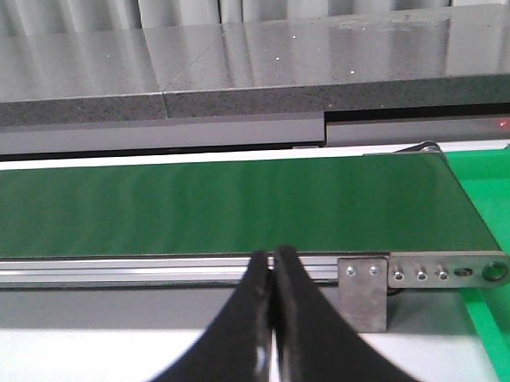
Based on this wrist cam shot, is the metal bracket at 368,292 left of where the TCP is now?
no
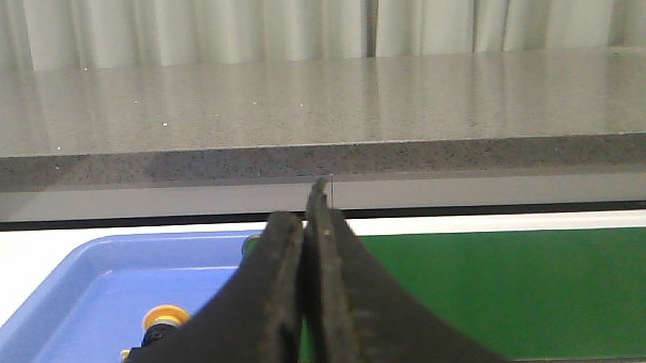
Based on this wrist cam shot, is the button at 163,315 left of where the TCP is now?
yes
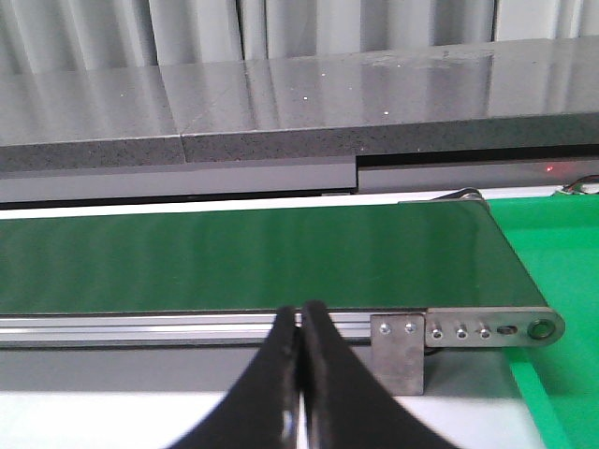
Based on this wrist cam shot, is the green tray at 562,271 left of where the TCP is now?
no
